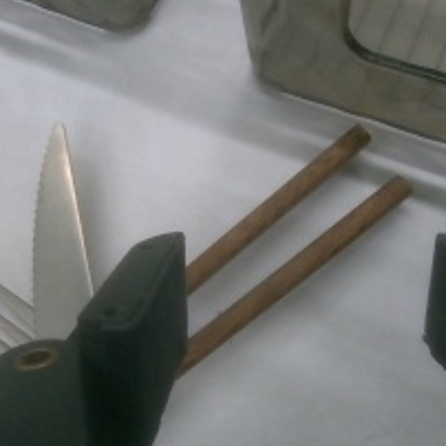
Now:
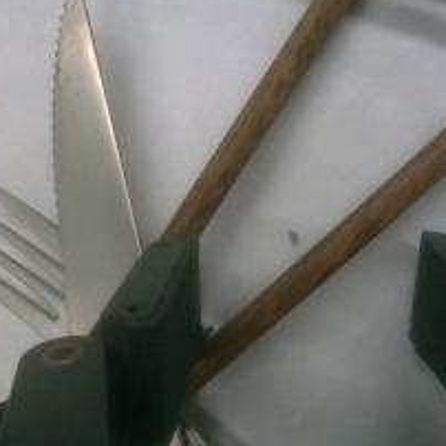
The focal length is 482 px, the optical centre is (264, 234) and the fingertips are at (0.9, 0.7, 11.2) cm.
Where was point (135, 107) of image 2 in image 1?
[101, 214]
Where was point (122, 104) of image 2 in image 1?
[91, 213]
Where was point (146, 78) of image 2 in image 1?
[111, 192]
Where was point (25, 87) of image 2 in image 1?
[13, 196]
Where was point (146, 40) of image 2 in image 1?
[112, 162]
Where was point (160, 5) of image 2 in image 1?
[125, 136]
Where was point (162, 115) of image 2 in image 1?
[120, 221]
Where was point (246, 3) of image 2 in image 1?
[191, 137]
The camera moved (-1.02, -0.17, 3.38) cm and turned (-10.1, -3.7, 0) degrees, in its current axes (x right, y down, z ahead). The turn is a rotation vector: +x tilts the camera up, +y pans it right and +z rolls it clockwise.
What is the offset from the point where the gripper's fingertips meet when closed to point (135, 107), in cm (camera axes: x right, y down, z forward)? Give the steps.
Same point in image 1: (101, 214)
Lens distortion: small
With the camera's turn undone = (101, 214) rotated by (10.1, 3.7, 0) degrees = (132, 129)
Disparity in y = 129 - 107 = 22 px
Pixels from centre = 129 - 234 = -105 px
Depth = (focal length * move down - pixels from centre * move ahead) / disparity = (482 * (-0.17) - (-105) * 3.38) / 22 = (-81.94 - (-354.9)) / 22 = 272.96 / 22 = 12.4 cm
Right of the camera = (x - centre x) * depth / focal length = (135 - 264) * 12.4 / 482 = -3.3 cm
Down from the camera = (y - centre y) * depth / focal length = (107 - 234) * 12.4 / 482 = -3.3 cm
From the fingertips = (right, down, depth) - fingertips = (-3.3, -3.3, 12.4) - (0.9, 0.7, 11.2) = (-4.2, -4.0, 1.2) cm
Between the fingers? no
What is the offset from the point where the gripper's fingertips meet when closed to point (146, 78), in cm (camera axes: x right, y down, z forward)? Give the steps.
Same point in image 1: (111, 192)
Lens distortion: small
With the camera's turn undone = (111, 192) rotated by (10.1, 3.7, 0) degrees = (140, 106)
Disparity in y = 106 - 78 = 28 px
Pixels from centre = 106 - 234 = -128 px
Depth = (focal length * move down - pixels from centre * move ahead) / disparity = (482 * (-0.17) - (-128) * 3.38) / 28 = (-81.94 - (-432.64)) / 28 = 350.7 / 28 = 12.5 cm
Right of the camera = (x - centre x) * depth / focal length = (146 - 264) * 12.5 / 482 = -3.1 cm
Down from the camera = (y - centre y) * depth / focal length = (78 - 234) * 12.5 / 482 = -4.0 cm
From the fingertips = (right, down, depth) - fingertips = (-3.1, -4.0, 12.5) - (0.9, 0.7, 11.2) = (-4.0, -4.7, 1.3) cm
Between the fingers? no
